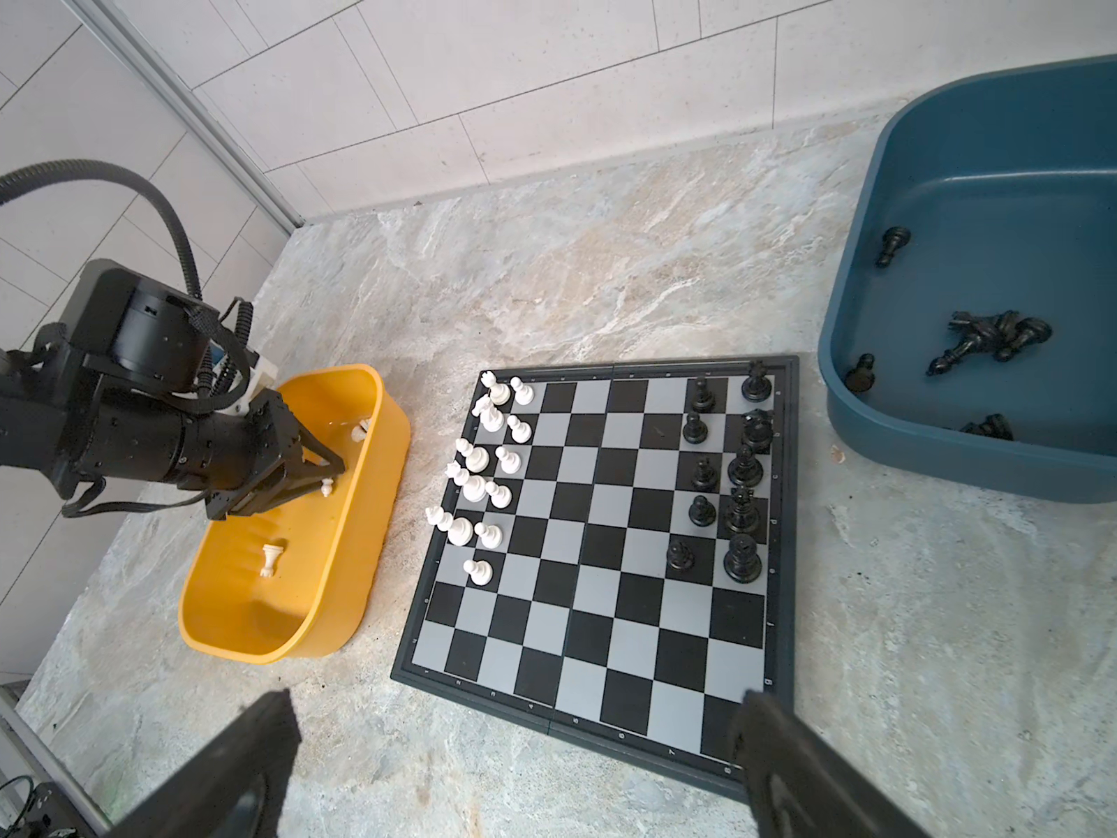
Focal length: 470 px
**Question:** If a person carried the board @ (600, 647) to the yellow tray @ (250, 618), would they be moving it farther from the camera or closer to the camera?
1. closer
2. farther
**Answer:** 2

**Question:** Do you think the board @ (600, 647) is too wide for the gripper fingers if they open to 36 cm?
1. No
2. Yes
**Answer:** 1

**Question:** Compared to the white pawn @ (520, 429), which way vertically is the board @ (600, 647) in the image, down or up?
1. up
2. down
**Answer:** 2

**Question:** To put the yellow tray @ (250, 618) where the board @ (600, 647) is, should it go right or left in the photo?
1. right
2. left
**Answer:** 1

**Question:** Which way across the photo must the yellow tray @ (250, 618) be dragged so that it reaches the white pawn? Pick right or left.
1. right
2. left
**Answer:** 1

